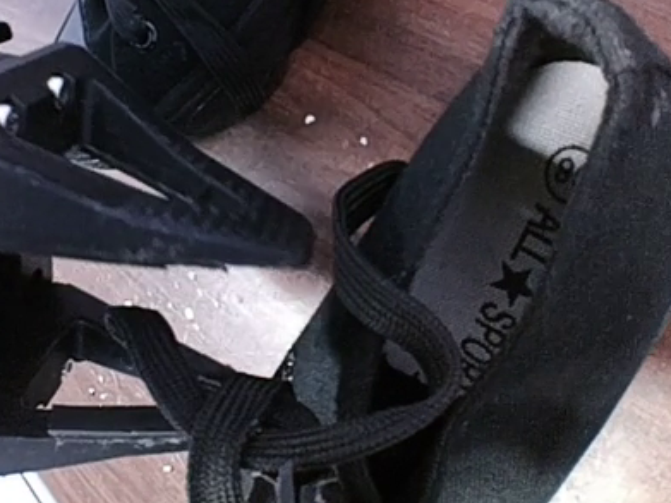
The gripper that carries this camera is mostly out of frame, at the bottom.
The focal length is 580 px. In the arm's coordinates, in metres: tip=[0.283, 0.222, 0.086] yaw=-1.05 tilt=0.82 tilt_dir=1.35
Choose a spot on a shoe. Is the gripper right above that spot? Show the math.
Shoe: pixel (522, 266)
Where the gripper would land: (297, 490)
Offset right in the picture ≈ 0.027 m
Offset up in the picture ≈ 0.037 m
Picture right, in the arm's axes = (cos(yaw), sin(yaw)) = (cos(-1.05), sin(-1.05)) = (0.498, -0.867)
Picture up, in the arm's axes = (-sin(yaw), cos(yaw)) = (0.867, 0.498)
Move = offset right * picture right + offset up * picture up = 0.027 * (0.498, -0.867) + 0.037 * (0.867, 0.498) = (0.046, -0.005) m
New position = tip + move = (0.283, 0.222) + (0.046, -0.005) = (0.329, 0.217) m
Distance to move = sqrt(0.046^2 + (-0.005)^2) = 0.046 m
Lined up (within 0.02 m)? 0.046 >= 0.02, so no
